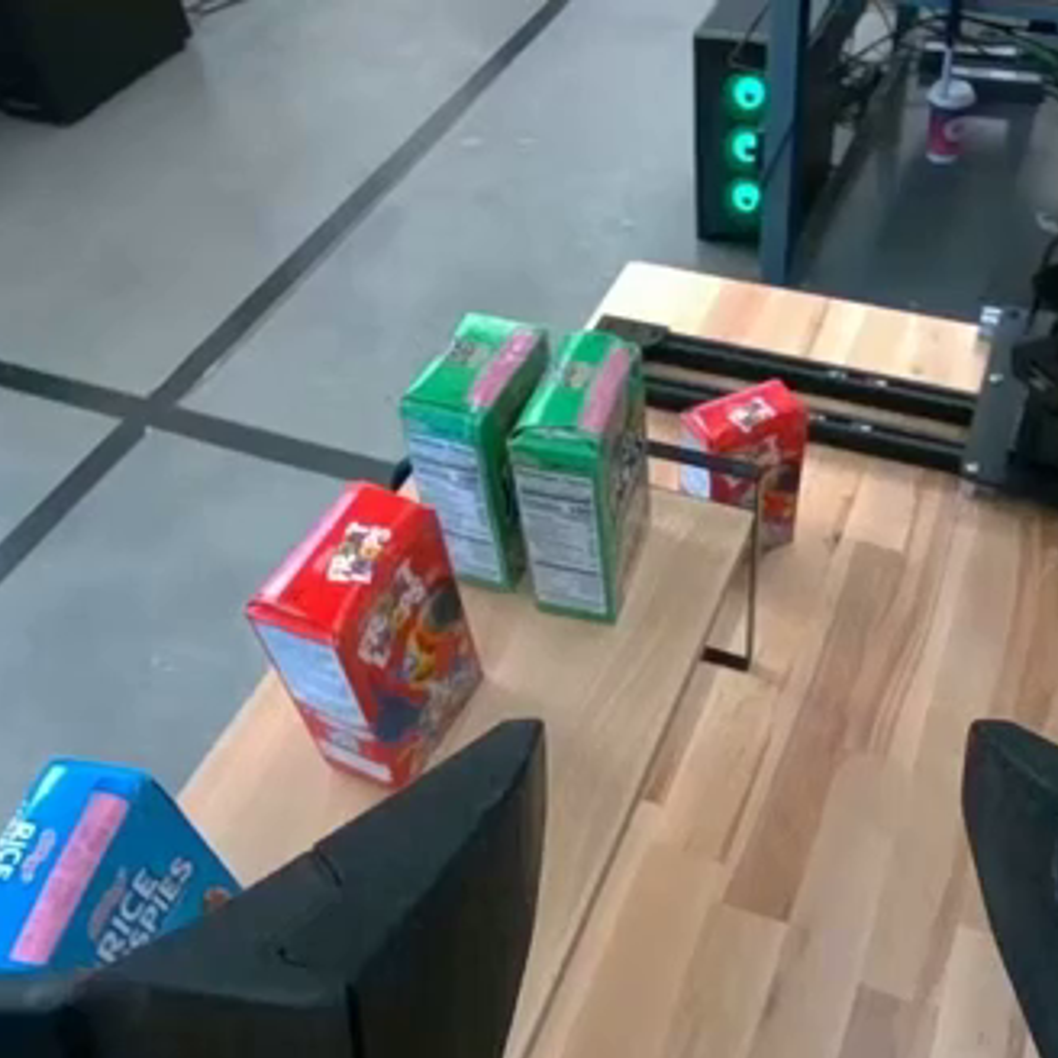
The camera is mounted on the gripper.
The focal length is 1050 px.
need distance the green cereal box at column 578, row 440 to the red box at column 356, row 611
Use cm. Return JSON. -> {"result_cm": 11.6}
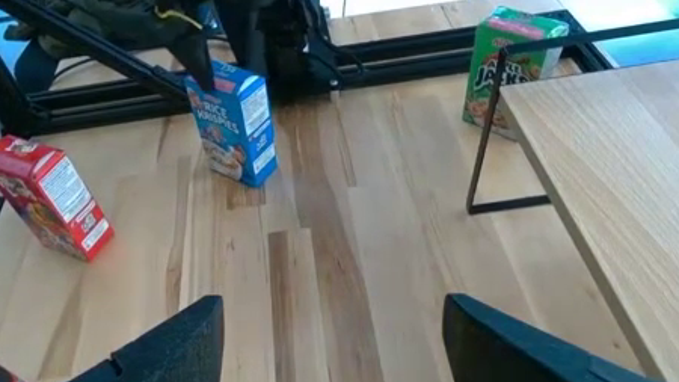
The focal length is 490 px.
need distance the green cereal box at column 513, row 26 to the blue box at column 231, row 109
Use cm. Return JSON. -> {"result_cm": 28.4}
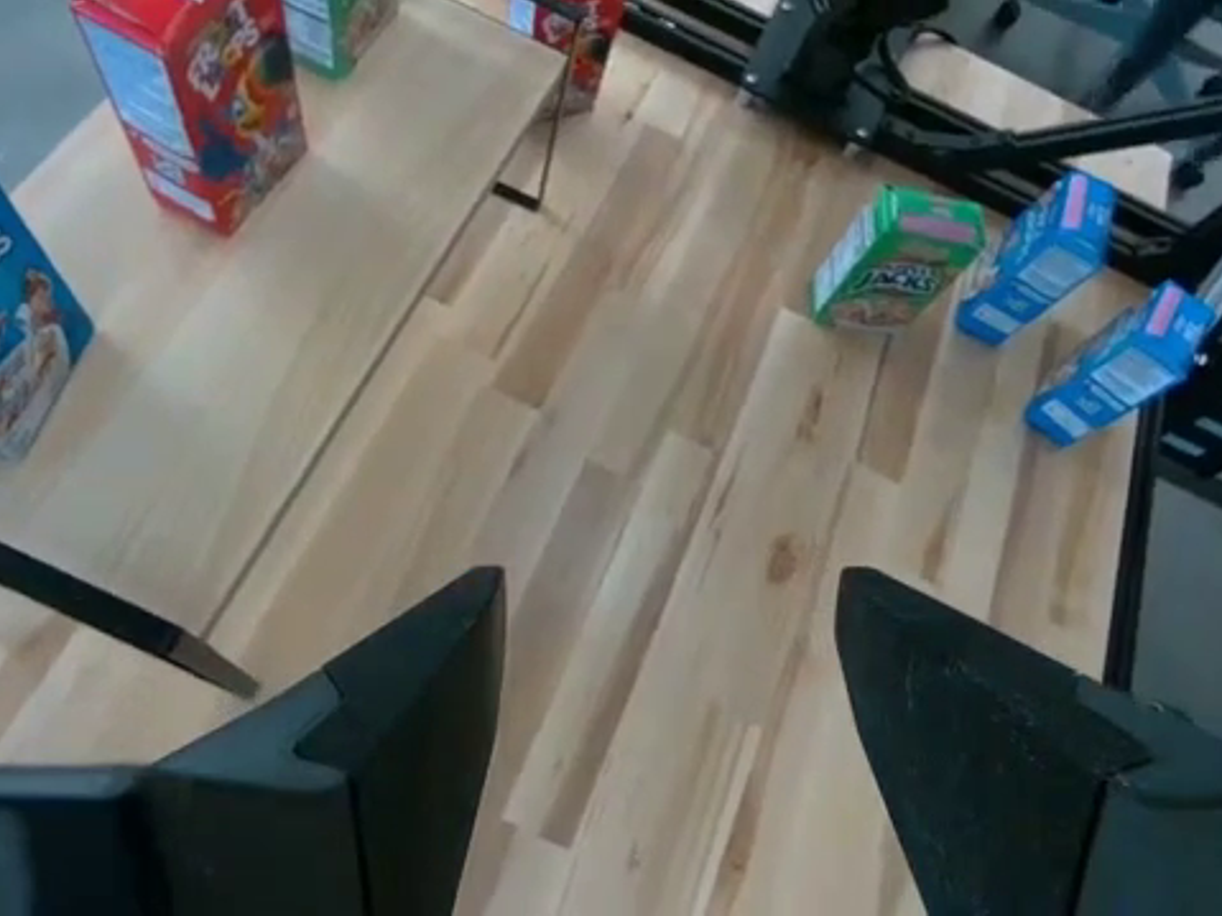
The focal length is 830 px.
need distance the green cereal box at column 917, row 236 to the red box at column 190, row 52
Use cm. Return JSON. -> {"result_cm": 44.1}
